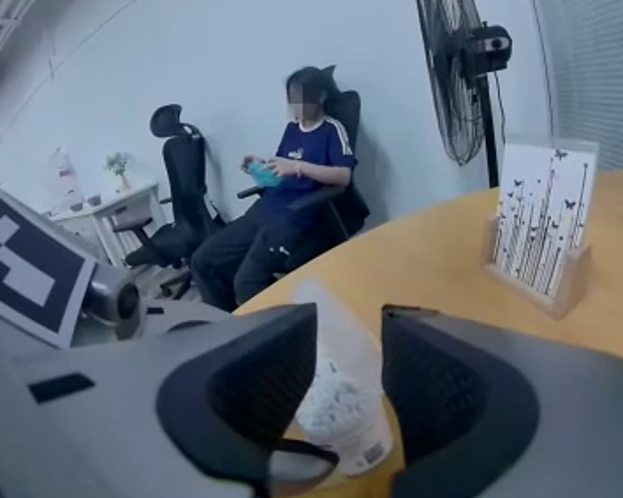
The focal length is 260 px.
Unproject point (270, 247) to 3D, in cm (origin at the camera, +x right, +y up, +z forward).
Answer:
(-16.2, 0.5, 106.5)

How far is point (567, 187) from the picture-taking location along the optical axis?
0.493 feet

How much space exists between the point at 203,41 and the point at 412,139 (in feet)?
4.712

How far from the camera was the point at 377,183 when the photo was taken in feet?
4.775

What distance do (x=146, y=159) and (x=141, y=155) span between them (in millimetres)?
63

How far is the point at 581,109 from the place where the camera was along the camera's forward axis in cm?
61.0

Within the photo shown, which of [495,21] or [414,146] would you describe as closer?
[495,21]

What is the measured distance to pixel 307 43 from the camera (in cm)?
114.1

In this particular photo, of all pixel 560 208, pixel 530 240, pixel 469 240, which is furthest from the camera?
pixel 469 240

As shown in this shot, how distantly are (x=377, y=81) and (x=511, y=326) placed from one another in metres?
1.341

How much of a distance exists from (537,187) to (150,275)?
256.1cm

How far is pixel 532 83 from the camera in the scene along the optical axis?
31.11 inches

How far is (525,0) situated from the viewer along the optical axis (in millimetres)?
592

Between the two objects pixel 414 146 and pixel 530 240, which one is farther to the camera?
pixel 414 146

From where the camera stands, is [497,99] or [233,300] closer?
[497,99]

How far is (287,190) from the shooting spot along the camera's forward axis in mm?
1214

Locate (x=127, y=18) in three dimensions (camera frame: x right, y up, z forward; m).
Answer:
(-1.487, 1.588, 1.332)

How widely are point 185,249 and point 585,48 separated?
6.868 ft

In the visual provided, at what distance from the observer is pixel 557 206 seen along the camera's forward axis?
164 millimetres

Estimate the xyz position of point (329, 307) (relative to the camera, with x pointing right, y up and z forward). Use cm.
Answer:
(1.9, -6.3, 29.5)

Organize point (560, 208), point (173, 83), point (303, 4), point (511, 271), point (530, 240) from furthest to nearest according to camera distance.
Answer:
point (173, 83)
point (303, 4)
point (511, 271)
point (530, 240)
point (560, 208)

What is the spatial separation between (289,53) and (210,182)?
1029mm

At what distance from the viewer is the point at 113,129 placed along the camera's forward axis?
185.6cm
